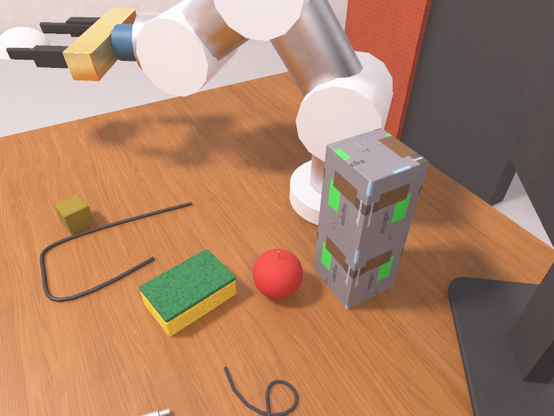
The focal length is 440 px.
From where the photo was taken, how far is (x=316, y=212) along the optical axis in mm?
618

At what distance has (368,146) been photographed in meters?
0.445

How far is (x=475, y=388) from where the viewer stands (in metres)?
0.442

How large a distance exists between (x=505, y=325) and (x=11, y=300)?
0.582m

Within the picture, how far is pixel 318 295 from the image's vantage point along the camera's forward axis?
1.775ft

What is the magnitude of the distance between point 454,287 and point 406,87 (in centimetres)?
142.6

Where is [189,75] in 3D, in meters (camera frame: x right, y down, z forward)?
(-0.120, -0.182, 0.600)

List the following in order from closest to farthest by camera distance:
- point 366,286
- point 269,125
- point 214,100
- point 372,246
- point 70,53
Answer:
point 372,246
point 366,286
point 70,53
point 269,125
point 214,100

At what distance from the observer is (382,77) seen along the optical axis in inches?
22.15

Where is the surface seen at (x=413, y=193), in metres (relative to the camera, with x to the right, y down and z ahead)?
(0.140, -0.015, 0.448)

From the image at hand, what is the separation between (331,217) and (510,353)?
24.2 centimetres

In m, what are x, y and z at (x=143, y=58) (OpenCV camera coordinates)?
(-0.186, -0.207, 0.606)

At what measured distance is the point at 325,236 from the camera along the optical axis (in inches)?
20.22

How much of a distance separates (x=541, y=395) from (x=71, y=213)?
59.6cm

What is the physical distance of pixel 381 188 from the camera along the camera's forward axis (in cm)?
41.4

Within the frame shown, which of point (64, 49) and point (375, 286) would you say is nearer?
point (375, 286)

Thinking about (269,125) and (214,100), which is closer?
(269,125)

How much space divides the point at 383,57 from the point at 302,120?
148.1cm

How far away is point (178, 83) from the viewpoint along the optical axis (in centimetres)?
61.4

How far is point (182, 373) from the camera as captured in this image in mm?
460

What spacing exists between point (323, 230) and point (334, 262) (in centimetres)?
4.0

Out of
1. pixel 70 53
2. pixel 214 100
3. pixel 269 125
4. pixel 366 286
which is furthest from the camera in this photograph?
pixel 214 100

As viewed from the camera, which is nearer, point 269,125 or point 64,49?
point 64,49
